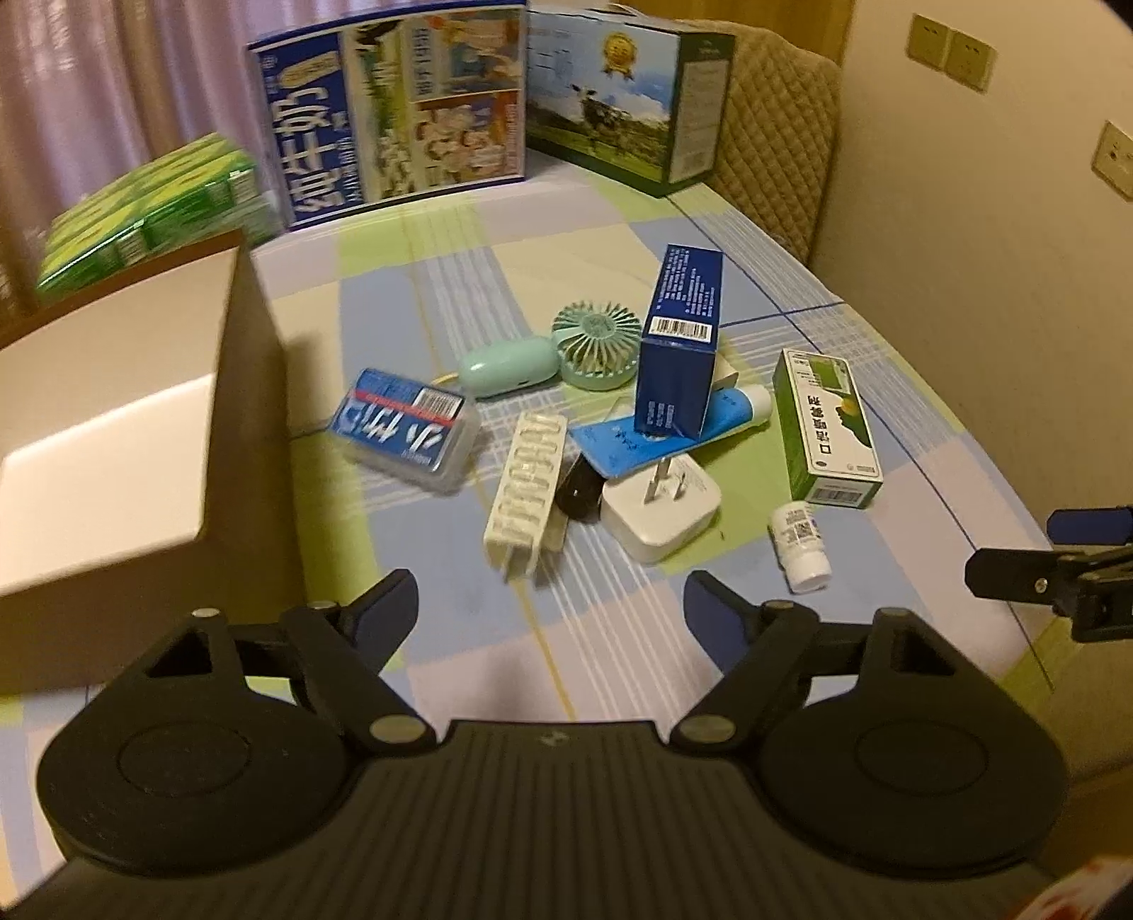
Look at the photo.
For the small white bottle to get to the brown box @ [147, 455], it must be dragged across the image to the left.
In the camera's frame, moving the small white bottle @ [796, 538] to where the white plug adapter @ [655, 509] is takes 81 mm left, 17 mm up and 9 mm forward.
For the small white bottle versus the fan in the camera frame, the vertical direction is down.
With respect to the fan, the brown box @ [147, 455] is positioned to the left in the frame.
